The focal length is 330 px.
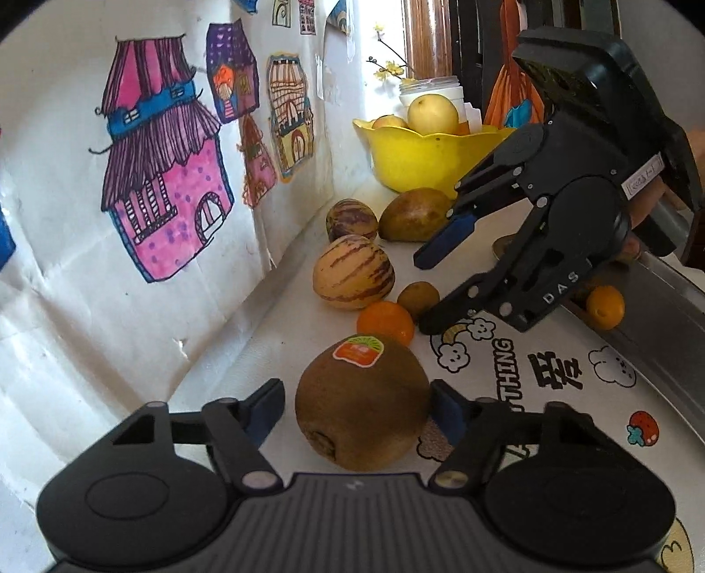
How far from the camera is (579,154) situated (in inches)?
5.10

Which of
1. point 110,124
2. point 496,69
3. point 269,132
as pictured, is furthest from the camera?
point 496,69

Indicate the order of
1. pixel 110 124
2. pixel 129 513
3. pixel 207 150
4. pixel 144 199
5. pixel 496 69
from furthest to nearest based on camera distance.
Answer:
pixel 496 69
pixel 207 150
pixel 144 199
pixel 110 124
pixel 129 513

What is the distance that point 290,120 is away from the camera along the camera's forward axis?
0.223 metres

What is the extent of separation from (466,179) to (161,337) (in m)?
0.220

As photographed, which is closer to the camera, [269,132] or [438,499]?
[438,499]

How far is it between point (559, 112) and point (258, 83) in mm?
192

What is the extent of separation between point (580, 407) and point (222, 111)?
258 mm

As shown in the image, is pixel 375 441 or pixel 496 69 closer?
pixel 375 441

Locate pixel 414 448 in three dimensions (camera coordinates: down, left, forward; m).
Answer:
(0.068, -0.028, 0.144)

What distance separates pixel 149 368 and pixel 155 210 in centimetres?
6.7

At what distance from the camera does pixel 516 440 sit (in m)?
0.074

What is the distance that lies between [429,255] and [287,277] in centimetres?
11.2

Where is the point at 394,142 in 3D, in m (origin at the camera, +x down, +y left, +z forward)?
(-0.191, -0.045, 0.346)

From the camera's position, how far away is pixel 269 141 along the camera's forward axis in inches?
7.78

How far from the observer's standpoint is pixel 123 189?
0.324 ft

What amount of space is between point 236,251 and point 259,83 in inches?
4.62

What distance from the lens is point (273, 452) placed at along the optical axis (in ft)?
0.472

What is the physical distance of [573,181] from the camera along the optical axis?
0.433ft

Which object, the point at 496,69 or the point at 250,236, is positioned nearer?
the point at 250,236

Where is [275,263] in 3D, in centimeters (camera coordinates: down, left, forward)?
(-2.9, 5.4, 21.6)

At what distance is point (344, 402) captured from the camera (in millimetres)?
115

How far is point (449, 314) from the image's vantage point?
0.185m
